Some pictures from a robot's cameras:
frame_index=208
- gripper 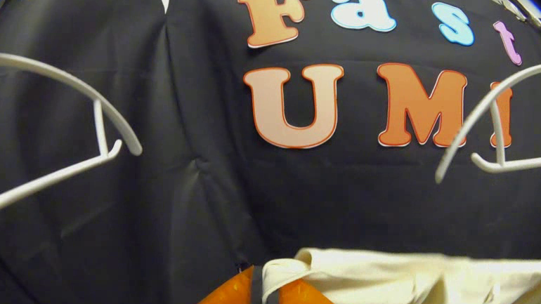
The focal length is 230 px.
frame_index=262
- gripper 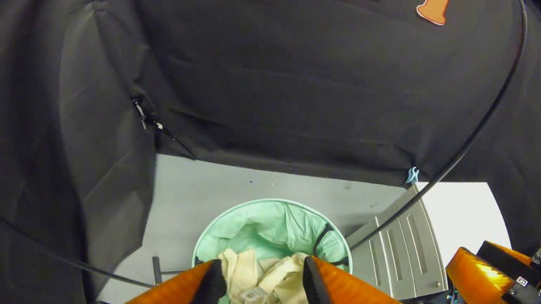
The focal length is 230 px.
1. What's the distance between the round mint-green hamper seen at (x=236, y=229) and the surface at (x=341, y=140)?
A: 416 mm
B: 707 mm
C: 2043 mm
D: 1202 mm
B
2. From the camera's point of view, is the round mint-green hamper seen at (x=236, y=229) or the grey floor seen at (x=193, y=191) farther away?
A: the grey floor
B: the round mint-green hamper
A
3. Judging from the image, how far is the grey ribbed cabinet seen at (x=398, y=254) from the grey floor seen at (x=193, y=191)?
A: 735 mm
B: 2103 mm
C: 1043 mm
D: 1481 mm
C
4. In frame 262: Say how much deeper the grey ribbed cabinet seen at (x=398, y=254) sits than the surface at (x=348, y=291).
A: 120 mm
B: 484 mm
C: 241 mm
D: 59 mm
B
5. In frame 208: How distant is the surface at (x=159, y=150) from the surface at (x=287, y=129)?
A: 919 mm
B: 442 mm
B
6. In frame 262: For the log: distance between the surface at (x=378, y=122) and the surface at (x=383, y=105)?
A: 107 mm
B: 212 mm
A
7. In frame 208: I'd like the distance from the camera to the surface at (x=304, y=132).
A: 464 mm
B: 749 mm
B
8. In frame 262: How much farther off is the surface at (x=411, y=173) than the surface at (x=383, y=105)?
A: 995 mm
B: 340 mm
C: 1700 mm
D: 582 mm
B
